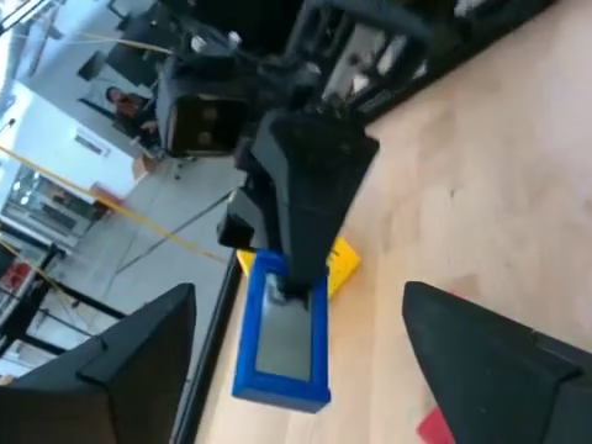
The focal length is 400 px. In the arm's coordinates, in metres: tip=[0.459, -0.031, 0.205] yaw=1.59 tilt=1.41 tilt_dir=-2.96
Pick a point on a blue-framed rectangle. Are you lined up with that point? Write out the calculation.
Blue-framed rectangle: pixel (279, 390)
Where the gripper would land if lowered vertically: below the image
Error right in the image ≈ -0.041 m
Error up in the image ≈ 0.008 m
Image right, in the arm's axes = (cos(yaw), sin(yaw)) = (cos(1.59), sin(1.59)) = (-0.019, 1.000)
Image up, in the arm's axes = (-sin(yaw), cos(yaw)) = (-1.000, -0.019)
Move = error right · image right + error up · image up = -0.041 · (-0.019, 1.000) + 0.008 · (-1.000, -0.019) = (-0.007, -0.041) m
New position = tip + move = (0.459, -0.031) + (-0.007, -0.041) = (0.452, -0.072) m
Distance to move = √((-0.007)² + (-0.041)²) = 0.042 m
Lined up (within 0.02 m)? 0.042 ≥ 0.02, so no
